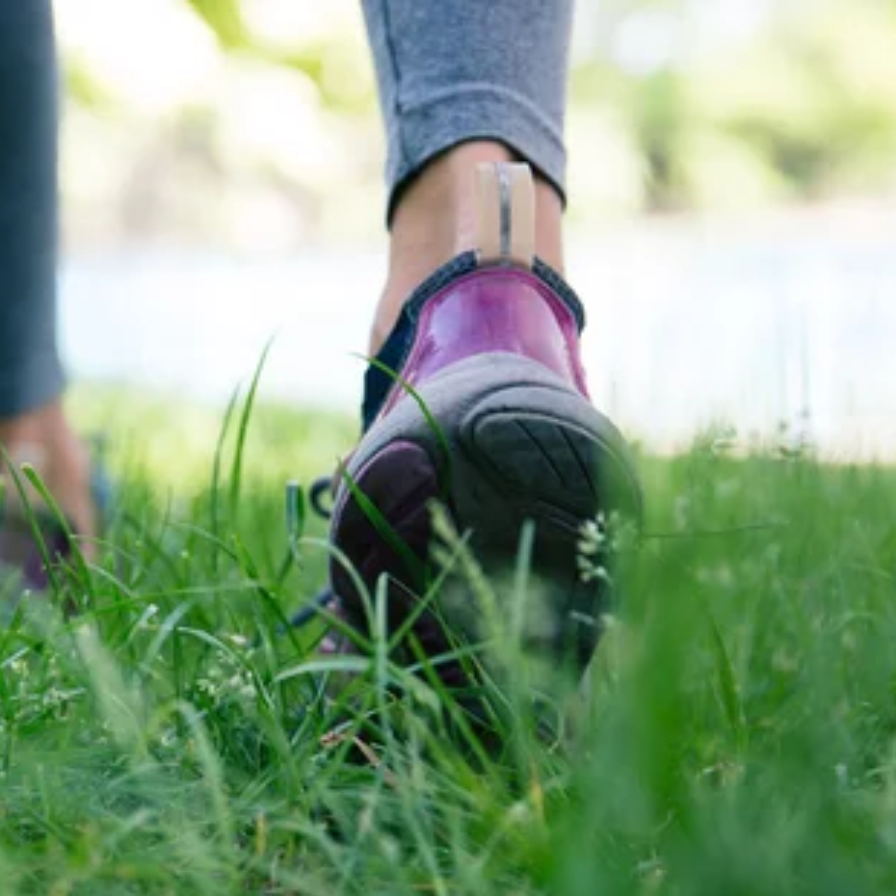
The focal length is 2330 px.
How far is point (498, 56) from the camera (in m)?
0.778
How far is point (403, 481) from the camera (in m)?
0.701
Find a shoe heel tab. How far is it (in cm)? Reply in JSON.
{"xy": [504, 212], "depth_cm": 75.7}
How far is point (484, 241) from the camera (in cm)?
75.8
